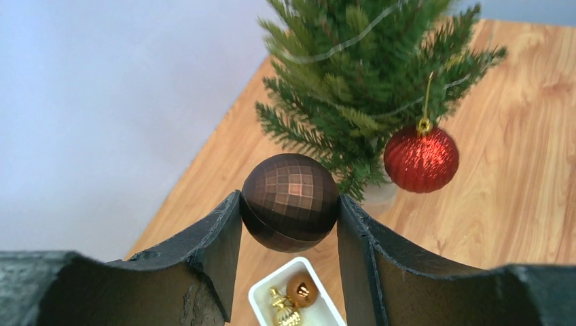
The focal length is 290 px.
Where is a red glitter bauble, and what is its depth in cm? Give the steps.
Pixel: (420, 156)
Endpoints: (384, 159), (458, 159)
Size in the image = 458 - 384 = 74 px
Actual size ≈ 5.4 cm
Depth = focal length · actual size / size in the image = 290 · 5.4 / 74 = 21.2 cm
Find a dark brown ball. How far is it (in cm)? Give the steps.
Pixel: (291, 204)
Endpoints: (290, 153), (290, 252)
Size in the image = 252 - 153 = 99 px
Actual size ≈ 4.5 cm
Depth = focal length · actual size / size in the image = 290 · 4.5 / 99 = 13.2 cm
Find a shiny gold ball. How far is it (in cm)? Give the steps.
Pixel: (301, 288)
Endpoints: (289, 298), (314, 283)
Size in the image = √((314 - 289)² + (298 - 283)²) = 29 px
Actual size ≈ 4.1 cm
Depth = focal length · actual size / size in the image = 290 · 4.1 / 29 = 41.0 cm
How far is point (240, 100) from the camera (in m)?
0.691
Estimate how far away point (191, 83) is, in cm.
57.3
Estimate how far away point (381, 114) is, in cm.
24.5
